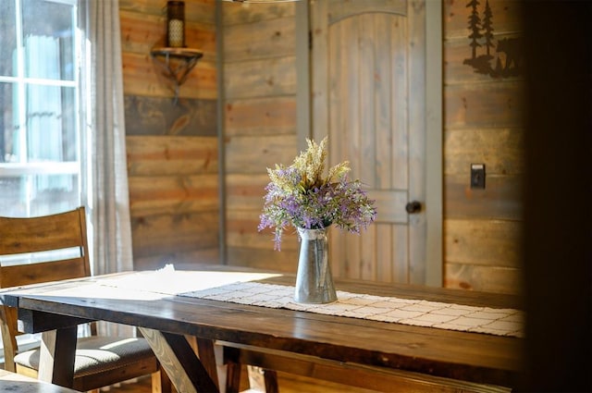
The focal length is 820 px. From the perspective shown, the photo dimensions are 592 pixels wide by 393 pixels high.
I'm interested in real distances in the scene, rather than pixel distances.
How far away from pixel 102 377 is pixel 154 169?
1.73 meters

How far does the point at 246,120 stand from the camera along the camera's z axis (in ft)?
15.9

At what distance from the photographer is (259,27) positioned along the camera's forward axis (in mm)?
4766

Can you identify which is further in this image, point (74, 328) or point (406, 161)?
point (406, 161)

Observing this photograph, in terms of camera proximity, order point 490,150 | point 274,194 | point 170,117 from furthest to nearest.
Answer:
1. point 170,117
2. point 490,150
3. point 274,194

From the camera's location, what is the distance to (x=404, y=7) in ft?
13.6

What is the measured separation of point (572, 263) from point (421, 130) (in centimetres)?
311

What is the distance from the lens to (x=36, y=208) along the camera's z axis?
13.0ft

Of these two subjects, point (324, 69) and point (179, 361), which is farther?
point (324, 69)

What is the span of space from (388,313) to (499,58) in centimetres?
186

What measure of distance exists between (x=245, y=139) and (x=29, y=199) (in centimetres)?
141

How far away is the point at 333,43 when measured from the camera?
445 cm

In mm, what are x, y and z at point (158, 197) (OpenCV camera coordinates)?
(-767, 5, 4578)

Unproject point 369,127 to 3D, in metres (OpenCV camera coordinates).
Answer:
(0.39, -0.37, 4.34)

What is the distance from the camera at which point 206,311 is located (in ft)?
8.27

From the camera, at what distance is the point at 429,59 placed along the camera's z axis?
4.08 metres

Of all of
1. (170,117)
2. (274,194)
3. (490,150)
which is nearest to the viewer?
(274,194)

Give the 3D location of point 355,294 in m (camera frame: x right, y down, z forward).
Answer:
(0.20, 0.33, 2.77)

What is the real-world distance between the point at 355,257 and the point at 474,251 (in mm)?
707

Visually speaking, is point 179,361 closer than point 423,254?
Yes

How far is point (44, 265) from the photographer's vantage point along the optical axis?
3359 mm

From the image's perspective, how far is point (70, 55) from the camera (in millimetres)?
4086

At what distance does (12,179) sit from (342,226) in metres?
1.94
